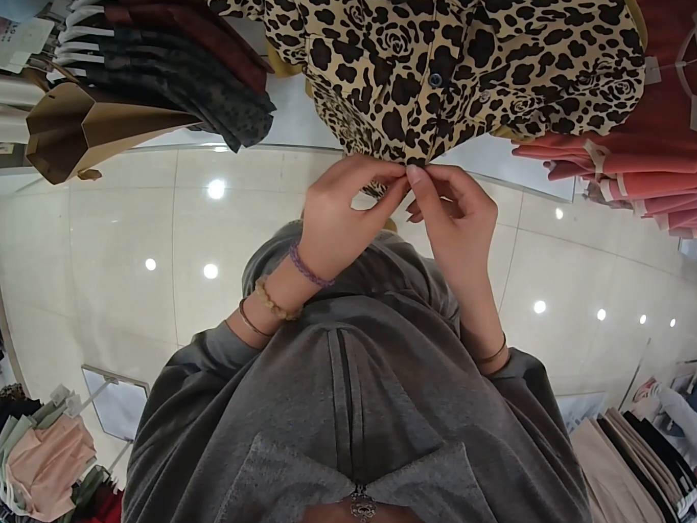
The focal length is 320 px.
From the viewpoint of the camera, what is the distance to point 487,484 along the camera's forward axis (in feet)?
0.495

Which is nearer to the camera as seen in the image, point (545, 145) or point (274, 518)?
point (274, 518)

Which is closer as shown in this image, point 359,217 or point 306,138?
point 359,217

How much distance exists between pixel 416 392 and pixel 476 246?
126 mm

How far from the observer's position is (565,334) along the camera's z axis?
194.1 centimetres

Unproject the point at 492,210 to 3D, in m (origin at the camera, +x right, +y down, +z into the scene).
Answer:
(0.117, -0.044, 0.235)

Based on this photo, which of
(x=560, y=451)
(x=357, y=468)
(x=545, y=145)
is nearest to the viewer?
(x=357, y=468)

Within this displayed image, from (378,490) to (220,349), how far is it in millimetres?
230

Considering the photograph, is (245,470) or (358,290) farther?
(358,290)

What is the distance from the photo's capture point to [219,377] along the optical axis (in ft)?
0.935

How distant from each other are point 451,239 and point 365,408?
14.8 cm

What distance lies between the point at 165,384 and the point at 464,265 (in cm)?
31.4

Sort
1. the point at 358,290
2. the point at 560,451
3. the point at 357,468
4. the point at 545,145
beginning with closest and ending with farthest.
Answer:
the point at 357,468
the point at 560,451
the point at 358,290
the point at 545,145

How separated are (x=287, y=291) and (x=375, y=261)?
5.35 inches

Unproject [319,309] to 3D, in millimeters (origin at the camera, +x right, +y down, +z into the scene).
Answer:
(-31, 51, 332)

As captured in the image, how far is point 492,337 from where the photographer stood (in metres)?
0.296

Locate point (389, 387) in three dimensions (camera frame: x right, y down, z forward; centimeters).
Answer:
(2.9, 8.8, 20.7)

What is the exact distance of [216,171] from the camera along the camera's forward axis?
1373mm

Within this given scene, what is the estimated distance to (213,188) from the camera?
4.636 feet

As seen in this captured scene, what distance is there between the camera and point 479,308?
27.7 centimetres

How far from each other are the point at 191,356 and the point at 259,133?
0.809 m

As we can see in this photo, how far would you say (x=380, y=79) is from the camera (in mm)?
240

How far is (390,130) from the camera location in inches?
10.14
